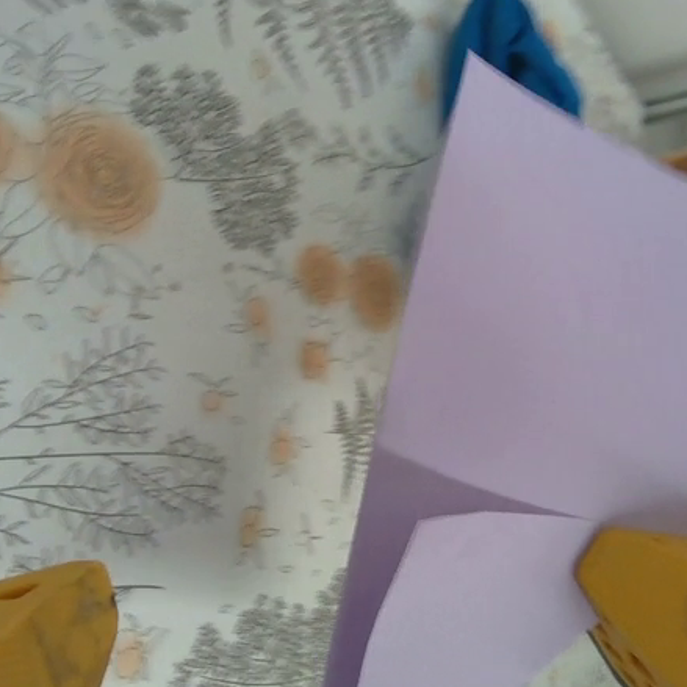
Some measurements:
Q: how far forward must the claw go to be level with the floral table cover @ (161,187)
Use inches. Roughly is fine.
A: 6
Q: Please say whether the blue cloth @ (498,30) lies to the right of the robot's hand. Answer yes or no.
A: yes
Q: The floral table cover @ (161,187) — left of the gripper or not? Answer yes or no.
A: yes
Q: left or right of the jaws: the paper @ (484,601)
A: right
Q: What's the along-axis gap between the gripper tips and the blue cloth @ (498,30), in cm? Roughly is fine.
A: 32
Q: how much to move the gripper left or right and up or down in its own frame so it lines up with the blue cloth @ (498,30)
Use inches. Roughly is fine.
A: right 2 and up 4
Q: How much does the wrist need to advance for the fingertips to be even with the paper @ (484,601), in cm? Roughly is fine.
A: 4
